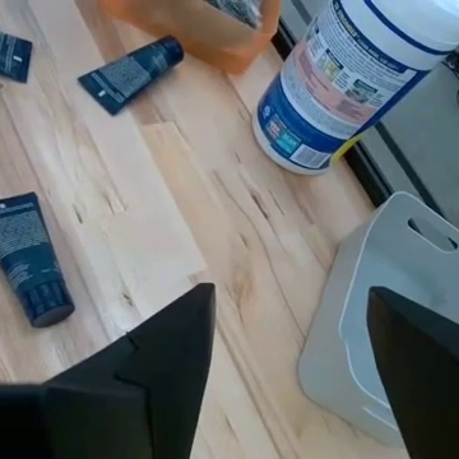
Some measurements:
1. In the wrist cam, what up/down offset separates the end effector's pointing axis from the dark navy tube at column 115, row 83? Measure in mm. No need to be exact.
49 up
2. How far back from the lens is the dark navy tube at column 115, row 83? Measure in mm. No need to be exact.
384
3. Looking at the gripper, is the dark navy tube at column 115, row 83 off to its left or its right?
left
